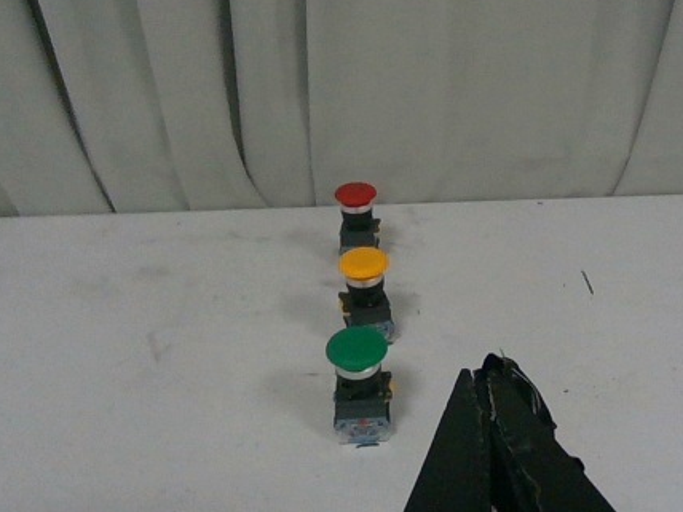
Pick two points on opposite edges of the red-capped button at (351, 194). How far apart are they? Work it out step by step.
Actual size ≈ 3.6 cm
Endpoints: (335, 194), (375, 194)
Size in pixels = 375 − 335 = 40 px
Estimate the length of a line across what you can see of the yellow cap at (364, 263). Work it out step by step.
Actual size ≈ 3.7 cm
Endpoints: (339, 263), (388, 263)
Size in pixels = 388 − 339 = 49 px
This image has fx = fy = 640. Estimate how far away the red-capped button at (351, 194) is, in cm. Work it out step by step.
Distance = focal length × actual size ÷ size in pixels = 640 × 3.6 ÷ 40 = 57.6 cm
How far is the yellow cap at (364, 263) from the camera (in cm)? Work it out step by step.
Distance = focal length × actual size ÷ size in pixels = 640 × 3.7 ÷ 49 = 48.3 cm
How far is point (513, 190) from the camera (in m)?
0.703
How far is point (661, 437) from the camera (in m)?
0.426
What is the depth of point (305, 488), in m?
0.398
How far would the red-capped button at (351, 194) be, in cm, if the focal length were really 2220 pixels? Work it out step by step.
Distance = focal length × actual size ÷ size in pixels = 2220 × 3.6 ÷ 40 = 199.8 cm
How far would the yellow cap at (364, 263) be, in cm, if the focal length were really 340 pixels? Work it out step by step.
Distance = focal length × actual size ÷ size in pixels = 340 × 3.7 ÷ 49 = 25.7 cm
